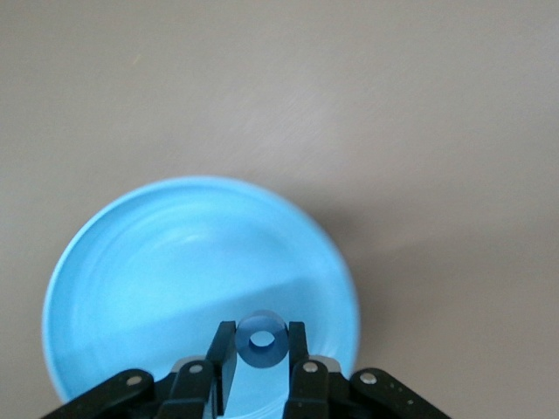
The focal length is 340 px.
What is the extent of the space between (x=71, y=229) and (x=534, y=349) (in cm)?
34.2

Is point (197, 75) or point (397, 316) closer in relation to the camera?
point (197, 75)

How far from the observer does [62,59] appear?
21.7 cm

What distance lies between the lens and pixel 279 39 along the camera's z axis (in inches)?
8.68

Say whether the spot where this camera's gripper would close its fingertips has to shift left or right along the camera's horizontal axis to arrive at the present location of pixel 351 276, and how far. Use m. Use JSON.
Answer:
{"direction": "right", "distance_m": 0.059}

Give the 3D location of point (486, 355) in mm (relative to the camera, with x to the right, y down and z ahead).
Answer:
(150, 105, 247)

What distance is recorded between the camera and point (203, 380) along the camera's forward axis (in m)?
0.110

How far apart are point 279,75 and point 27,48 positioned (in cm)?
16.3

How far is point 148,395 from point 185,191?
0.128 meters

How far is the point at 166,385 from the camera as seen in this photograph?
0.115m

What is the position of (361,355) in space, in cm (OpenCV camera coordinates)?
(5.7, 10.3, 24.4)

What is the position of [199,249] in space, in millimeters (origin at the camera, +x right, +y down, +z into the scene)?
(-55, 24, 227)

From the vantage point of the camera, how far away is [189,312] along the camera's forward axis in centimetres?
23.0

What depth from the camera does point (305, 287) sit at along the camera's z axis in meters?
0.228

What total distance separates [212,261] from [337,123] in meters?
0.125

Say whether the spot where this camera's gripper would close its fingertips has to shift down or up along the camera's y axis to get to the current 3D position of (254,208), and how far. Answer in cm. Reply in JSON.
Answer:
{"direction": "up", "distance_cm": 6.6}

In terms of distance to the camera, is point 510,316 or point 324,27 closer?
point 324,27

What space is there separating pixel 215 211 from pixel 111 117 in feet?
0.306

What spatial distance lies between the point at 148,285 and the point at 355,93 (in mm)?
190

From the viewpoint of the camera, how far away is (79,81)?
0.219 metres

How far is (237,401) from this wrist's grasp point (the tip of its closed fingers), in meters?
0.104

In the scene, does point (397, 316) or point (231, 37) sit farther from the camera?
point (397, 316)

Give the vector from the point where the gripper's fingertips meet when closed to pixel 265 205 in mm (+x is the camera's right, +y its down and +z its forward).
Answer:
(0, -67, 49)

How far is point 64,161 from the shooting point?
223 millimetres

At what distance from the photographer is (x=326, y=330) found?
0.228 metres
